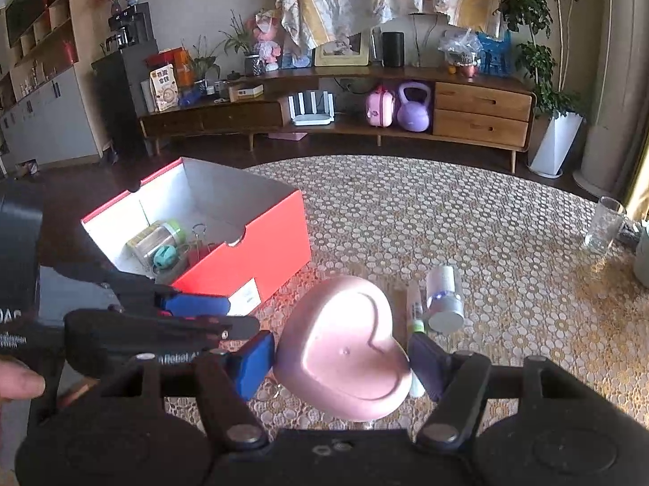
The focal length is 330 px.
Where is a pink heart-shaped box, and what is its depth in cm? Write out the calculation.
Location: (339, 357)
Opposite edges: (290, 316), (411, 381)
Size in pixels = sqrt((411 - 290)^2 + (381 - 316)^2) = 137 px
True size ≈ 5.6 cm
Depth = focal length * true size / size in pixels = 330 * 5.6 / 137 = 13.5 cm
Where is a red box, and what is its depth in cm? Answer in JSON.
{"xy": [257, 224], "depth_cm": 33.8}
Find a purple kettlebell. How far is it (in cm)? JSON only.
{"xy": [413, 115], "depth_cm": 157.4}
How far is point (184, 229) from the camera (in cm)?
52.2
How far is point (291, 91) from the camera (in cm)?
177.3
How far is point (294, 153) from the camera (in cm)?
190.7
